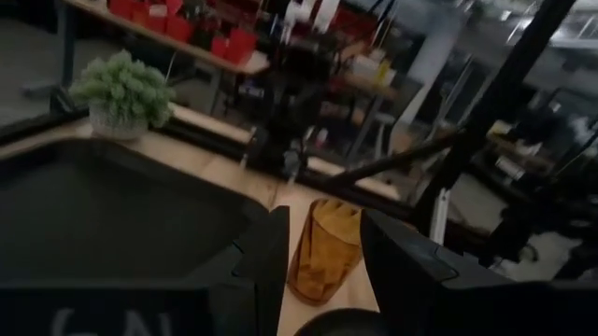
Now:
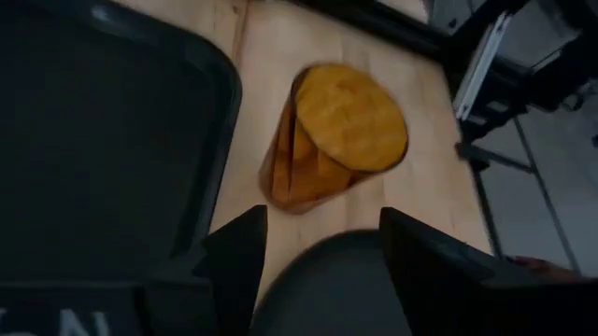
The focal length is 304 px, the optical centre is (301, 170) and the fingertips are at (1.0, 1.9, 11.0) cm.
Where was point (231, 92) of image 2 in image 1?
[267, 216]
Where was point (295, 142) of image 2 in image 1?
[314, 237]
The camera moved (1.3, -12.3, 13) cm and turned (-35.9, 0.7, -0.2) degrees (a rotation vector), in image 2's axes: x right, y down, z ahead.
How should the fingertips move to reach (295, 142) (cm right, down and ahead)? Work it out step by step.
Same point in image 1: (314, 237)
Lens distortion: small
Corrected for the turn = (314, 237) rotated by (35.9, -0.7, 0.2) degrees = (311, 38)
Parallax in y = 38 - 142 = -104 px
Pixels from centre = 38 - 170 = -132 px
Depth = (focal length × move down - pixels from centre × move ahead) / parallax = (304 × (-12.3) - (-132) × 13) / (-104) = (-3739.2 - (-1716)) / (-104) = -2023.2 / (-104) = 19.5 cm
Right of the camera = (x - centre x) × depth / focal length = (295 - 301) × 19.5 / 304 = -0.4 cm
Down from the camera = (y - centre y) × depth / focal length = (142 - 170) × 19.5 / 304 = -1.8 cm
From the fingertips = (right, down, depth) - fingertips = (-0.4, -1.8, 19.5) - (1.0, 1.9, 11.0) = (-1.4, -3.7, 8.5) cm
Between the fingers? no
